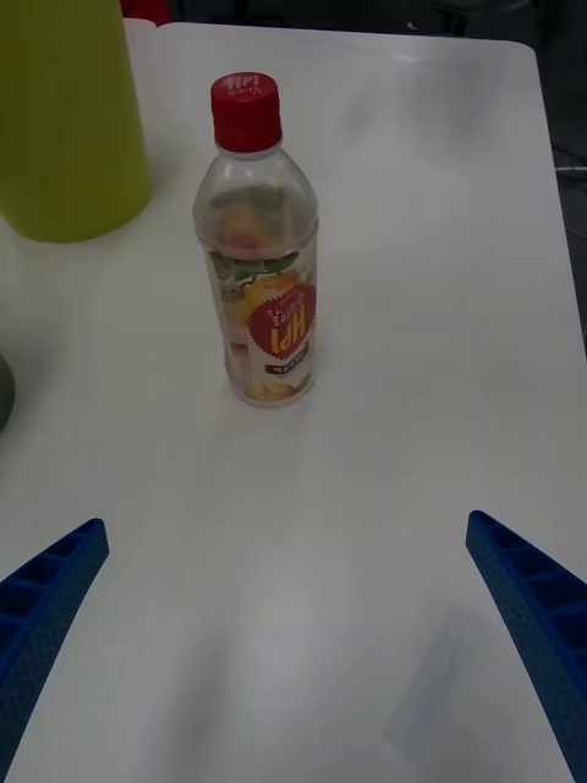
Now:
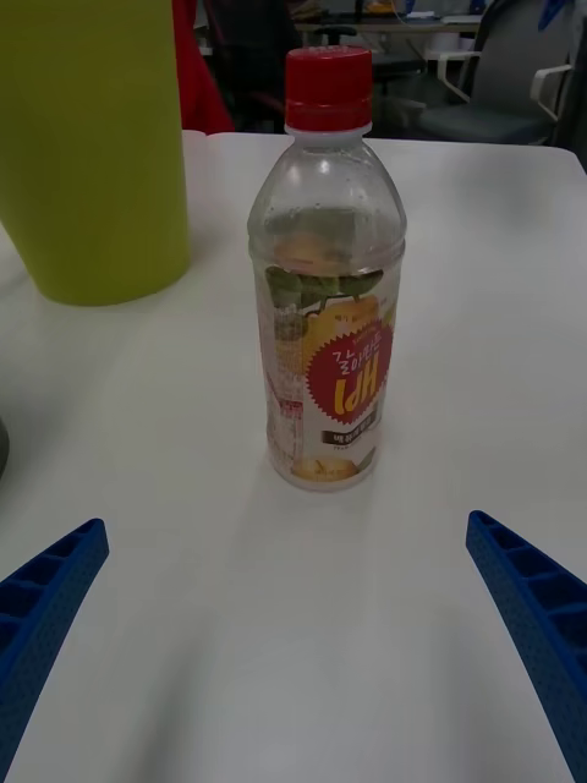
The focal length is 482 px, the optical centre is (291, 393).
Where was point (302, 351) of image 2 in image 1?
[243, 309]
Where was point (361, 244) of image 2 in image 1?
[279, 234]
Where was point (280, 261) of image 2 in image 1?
[219, 247]
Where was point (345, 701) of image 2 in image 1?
[282, 551]
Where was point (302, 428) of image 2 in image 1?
[249, 363]
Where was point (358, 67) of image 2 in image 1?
[266, 105]
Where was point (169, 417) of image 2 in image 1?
[145, 349]
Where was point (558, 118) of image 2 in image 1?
out of view
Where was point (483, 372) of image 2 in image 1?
[408, 300]
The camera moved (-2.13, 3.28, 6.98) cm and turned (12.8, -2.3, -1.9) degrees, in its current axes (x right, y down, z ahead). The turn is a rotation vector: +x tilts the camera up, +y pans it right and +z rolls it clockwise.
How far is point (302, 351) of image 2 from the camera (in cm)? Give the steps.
In image 1: (243, 309)
Lens distortion: small
With the camera's turn undone = (243, 309) rotated by (-12.8, 2.3, 1.9) degrees = (264, 416)
Shift in y = 416 - 351 = 65 px
Pixels from centre = 416 - 393 = 23 px
Depth = (focal length * move down - pixels from centre * move ahead) / shift = (482 * 3.28 - 23 * 6.98) / 65 = (1580.96 - 160.54) / 65 = 1420.42 / 65 = 21.9 cm
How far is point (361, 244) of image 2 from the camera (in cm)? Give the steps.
In image 1: (279, 234)
Lens distortion: small
With the camera's turn undone = (279, 234) rotated by (-12.8, 2.3, 1.9) degrees = (302, 347)
Shift in y = 347 - 244 = 103 px
Pixels from centre = 347 - 393 = -46 px
Depth = (focal length * move down - pixels from centre * move ahead) / shift = (482 * 3.28 - (-46) * 6.98) / 103 = (1580.96 - (-321.08)) / 103 = 1902.04 / 103 = 18.5 cm
